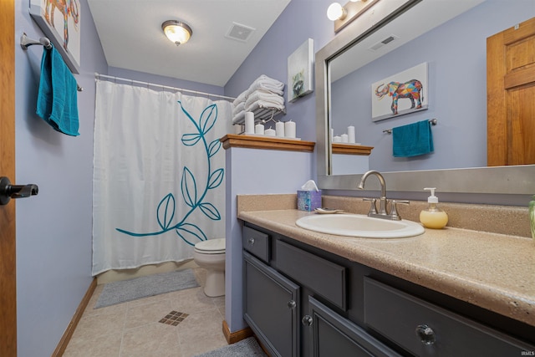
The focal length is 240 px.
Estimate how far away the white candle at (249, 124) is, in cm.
173.7
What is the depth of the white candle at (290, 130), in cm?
168.0
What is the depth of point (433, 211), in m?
0.850
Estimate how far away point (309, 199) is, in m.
1.427
